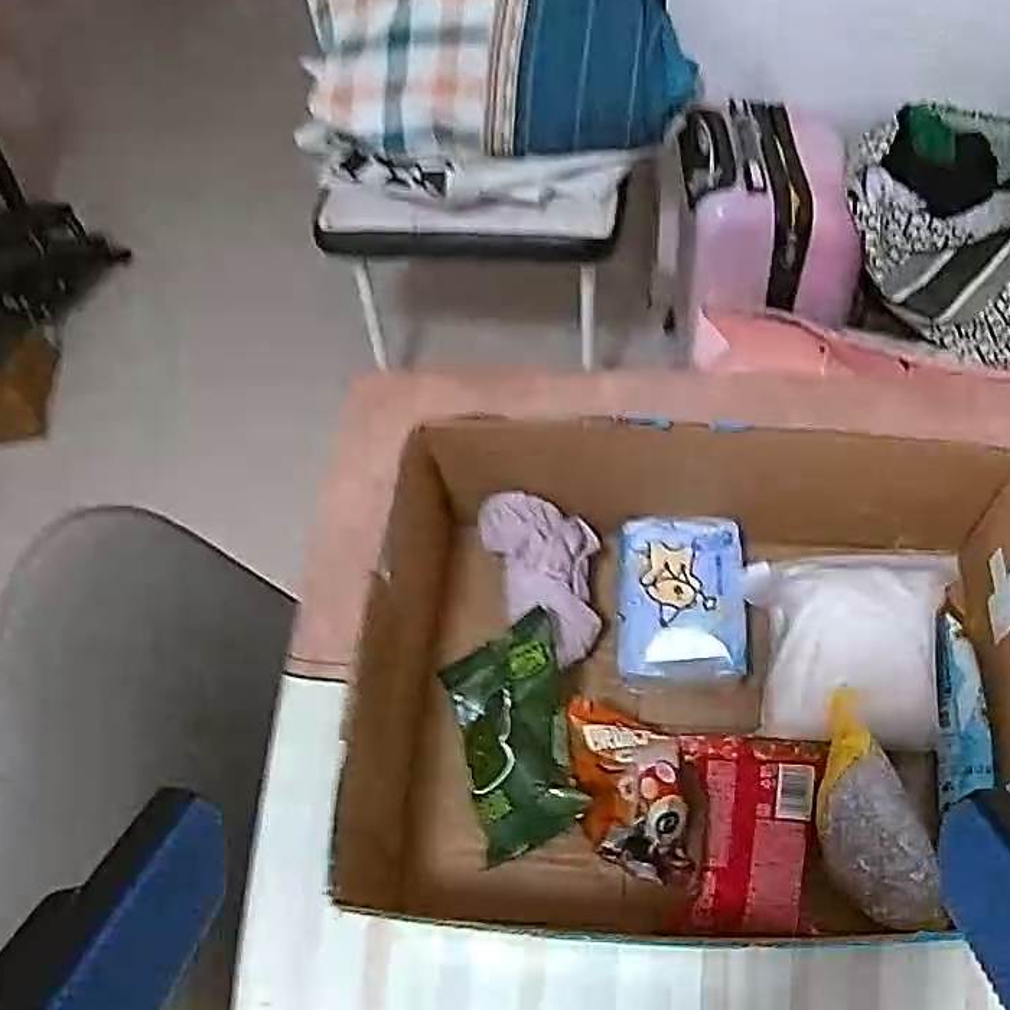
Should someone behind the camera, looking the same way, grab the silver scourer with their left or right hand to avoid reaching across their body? right
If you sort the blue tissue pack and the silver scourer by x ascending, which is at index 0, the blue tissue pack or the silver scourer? the blue tissue pack
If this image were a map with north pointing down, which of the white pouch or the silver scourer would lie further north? the silver scourer
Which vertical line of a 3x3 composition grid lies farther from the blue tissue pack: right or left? left
